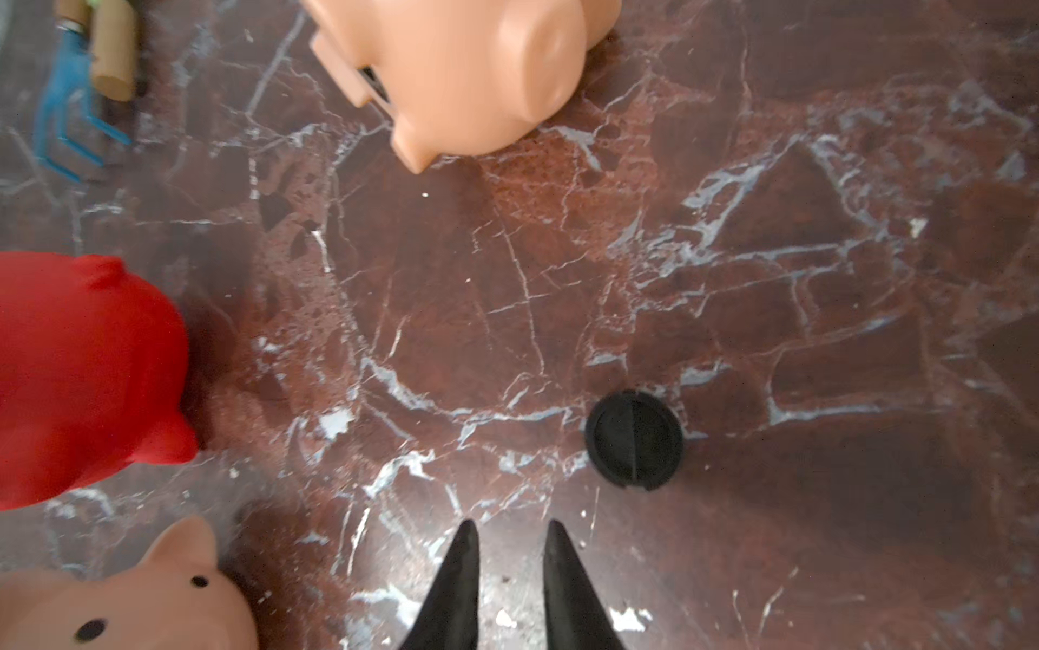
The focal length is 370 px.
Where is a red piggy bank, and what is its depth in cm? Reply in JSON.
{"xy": [92, 330], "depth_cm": 17.2}
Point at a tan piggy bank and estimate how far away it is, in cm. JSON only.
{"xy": [471, 69], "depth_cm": 11.1}
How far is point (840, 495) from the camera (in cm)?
12.3
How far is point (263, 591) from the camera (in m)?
0.196
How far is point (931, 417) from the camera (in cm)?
11.8
